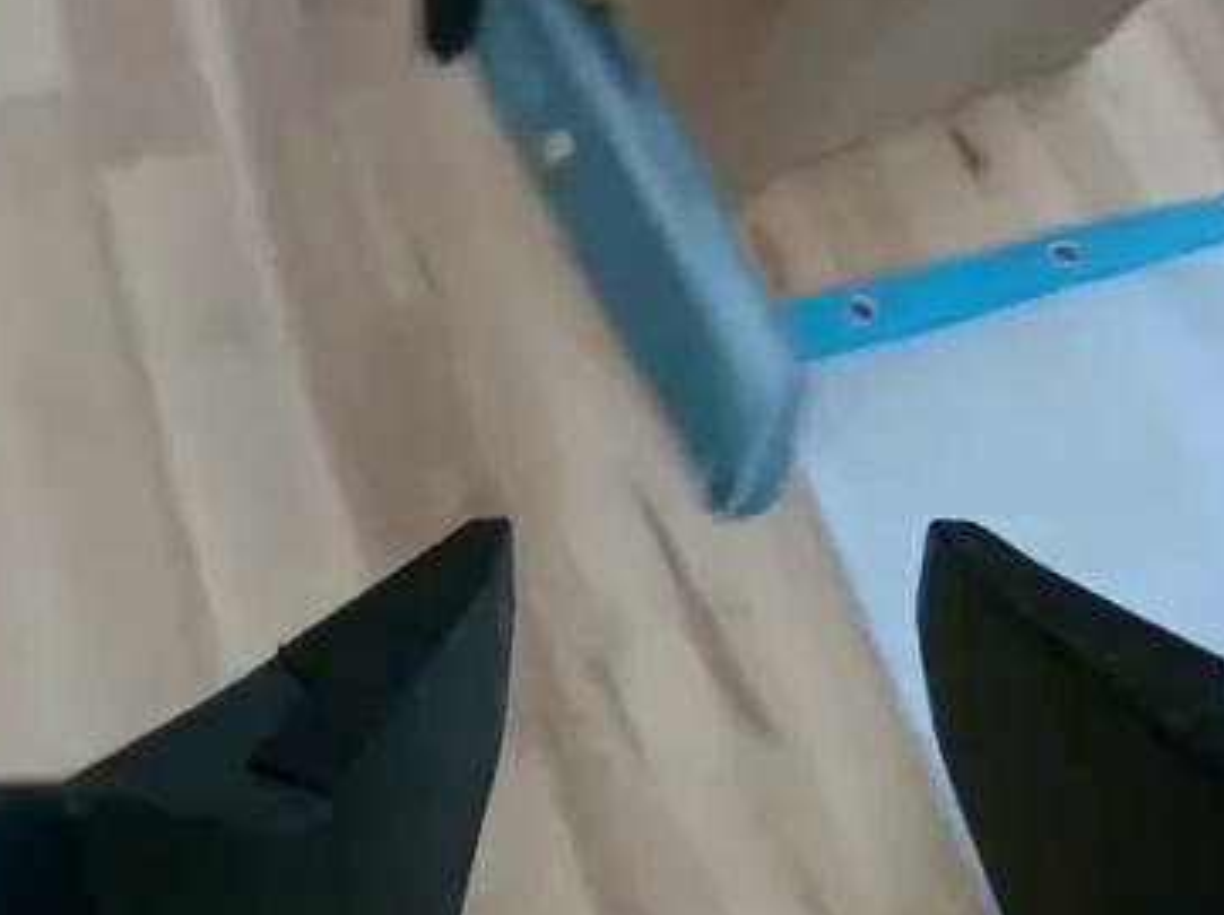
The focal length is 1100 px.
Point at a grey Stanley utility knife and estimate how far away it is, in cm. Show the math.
Location: (591, 127)
Opposite edges: (576, 254), (711, 182)
Size in the image = sqrt((711 - 576)^2 + (254 - 182)^2) = 153 px
Real size ≈ 2.7 cm
Distance from the camera = focal length * real size / size in the image = 1100 * 2.7 / 153 = 19.4 cm
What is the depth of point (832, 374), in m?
0.43
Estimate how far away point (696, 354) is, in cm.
17.7
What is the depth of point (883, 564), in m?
0.41
